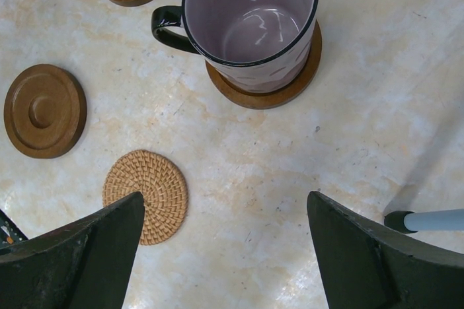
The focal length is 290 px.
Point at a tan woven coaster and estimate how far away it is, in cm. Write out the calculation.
Position in the image: (144, 172)
Endpoints: (116, 161), (179, 226)
Size in pixels = √((179 - 116)² + (226 - 161)²) = 91 px
True size ≈ 9.9 cm
Distance from the camera = focal length · true size / size in pixels = 290 · 9.9 / 91 = 31.5 cm
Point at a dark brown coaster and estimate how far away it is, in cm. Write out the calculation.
Position in the image: (44, 113)
Endpoints: (45, 64), (45, 158)
Size in pixels = 158 - 64 = 94 px
True size ≈ 10.8 cm
Distance from the camera = focal length · true size / size in pixels = 290 · 10.8 / 94 = 33.3 cm
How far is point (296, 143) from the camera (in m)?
0.268
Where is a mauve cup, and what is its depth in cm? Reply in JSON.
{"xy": [249, 34], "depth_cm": 26.6}
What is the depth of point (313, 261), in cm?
26.3
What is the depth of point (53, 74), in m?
0.322
